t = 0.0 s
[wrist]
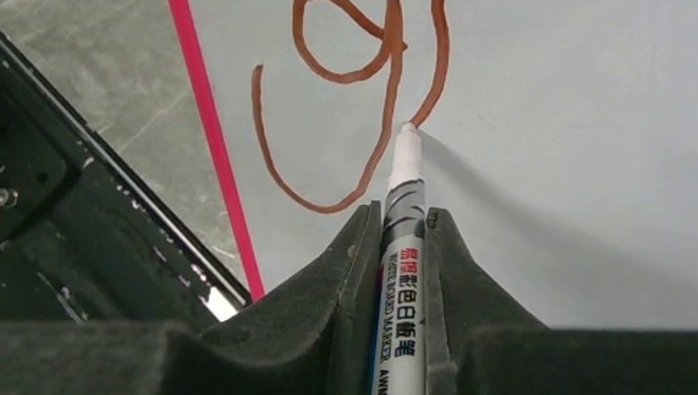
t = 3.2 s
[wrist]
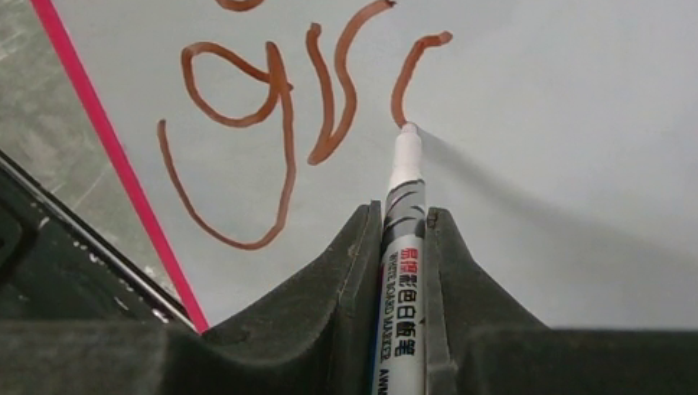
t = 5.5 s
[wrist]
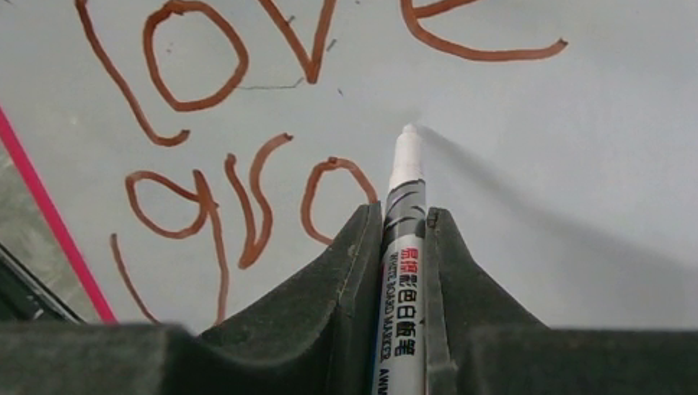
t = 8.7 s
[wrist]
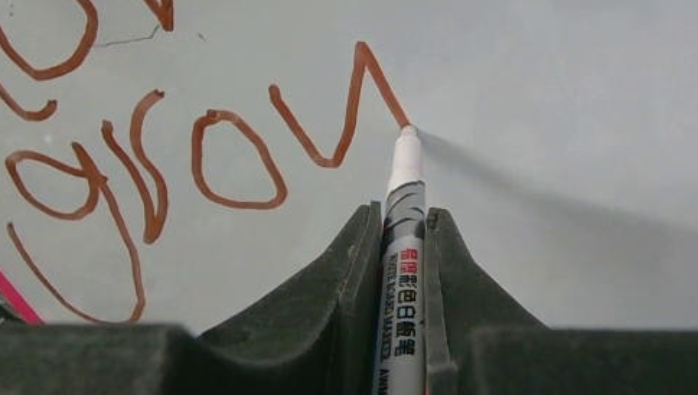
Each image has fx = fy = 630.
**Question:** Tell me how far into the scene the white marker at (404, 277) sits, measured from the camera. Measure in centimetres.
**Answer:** 12.2 cm from the camera.

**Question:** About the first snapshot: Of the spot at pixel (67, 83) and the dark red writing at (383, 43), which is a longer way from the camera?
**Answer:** The spot at pixel (67, 83) is further away.

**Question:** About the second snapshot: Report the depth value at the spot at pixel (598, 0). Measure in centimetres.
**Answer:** Estimated at 15.0 cm.

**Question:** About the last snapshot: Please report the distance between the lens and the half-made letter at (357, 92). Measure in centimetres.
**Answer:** Depth: 18.1 cm.

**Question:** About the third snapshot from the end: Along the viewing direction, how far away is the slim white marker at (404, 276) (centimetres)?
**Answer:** Roughly 12.3 cm from the viewpoint.

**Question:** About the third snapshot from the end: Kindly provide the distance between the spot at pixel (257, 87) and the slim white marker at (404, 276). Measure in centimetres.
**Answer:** I'd say 8.7 cm.

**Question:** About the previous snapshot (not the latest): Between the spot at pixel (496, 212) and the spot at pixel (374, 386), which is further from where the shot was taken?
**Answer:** The farther one is the spot at pixel (496, 212).

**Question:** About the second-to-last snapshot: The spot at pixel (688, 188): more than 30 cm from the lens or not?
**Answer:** nope

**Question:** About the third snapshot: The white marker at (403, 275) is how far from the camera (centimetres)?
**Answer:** Close to 12.4 cm.

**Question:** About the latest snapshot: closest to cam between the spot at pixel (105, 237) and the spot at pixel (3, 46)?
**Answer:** The spot at pixel (3, 46) is the nearer one.

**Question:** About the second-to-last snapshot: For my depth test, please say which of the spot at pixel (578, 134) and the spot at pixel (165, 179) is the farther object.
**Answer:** That would be the spot at pixel (165, 179).

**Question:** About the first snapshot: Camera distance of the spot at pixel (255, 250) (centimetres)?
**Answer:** It's 23.9 cm away.

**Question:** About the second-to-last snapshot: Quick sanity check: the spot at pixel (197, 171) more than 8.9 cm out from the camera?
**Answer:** yep

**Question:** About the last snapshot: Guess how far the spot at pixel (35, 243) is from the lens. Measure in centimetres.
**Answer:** 23.7 cm, roughly.

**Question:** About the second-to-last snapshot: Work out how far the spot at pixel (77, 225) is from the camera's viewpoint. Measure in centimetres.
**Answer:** 24.2 cm or so.

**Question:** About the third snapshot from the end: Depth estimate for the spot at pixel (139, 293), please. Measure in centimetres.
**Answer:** About 36.5 cm from the camera.

